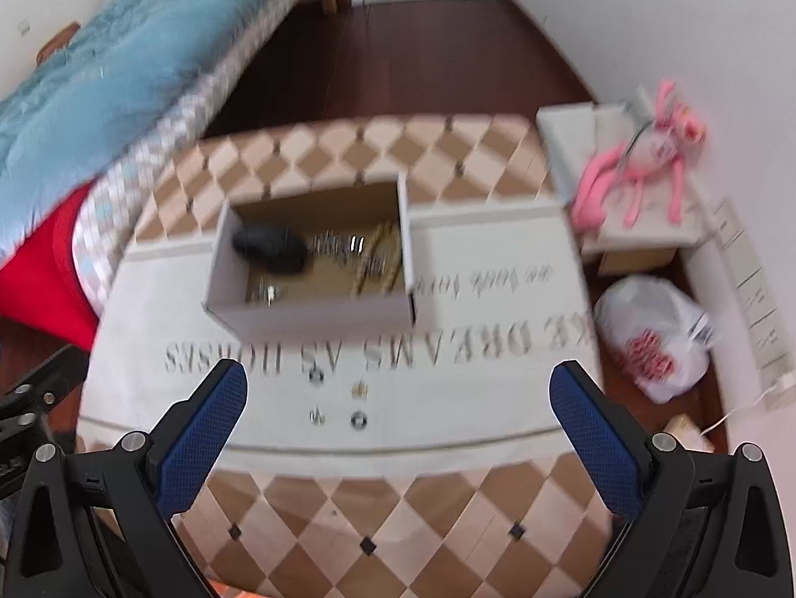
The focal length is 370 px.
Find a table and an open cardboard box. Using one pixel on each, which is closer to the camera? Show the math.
Table: at (365, 538), depth ≈ 23.2 cm
Open cardboard box: at (312, 316), depth ≈ 29.8 cm
Comparison: 23.2 < 29.8
Closer to the camera: table
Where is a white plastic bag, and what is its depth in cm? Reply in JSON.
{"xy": [656, 342], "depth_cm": 54.7}
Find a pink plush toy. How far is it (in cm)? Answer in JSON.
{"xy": [638, 158], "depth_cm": 68.1}
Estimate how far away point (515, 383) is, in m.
0.292
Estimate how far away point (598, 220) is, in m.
0.595
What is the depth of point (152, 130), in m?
0.544
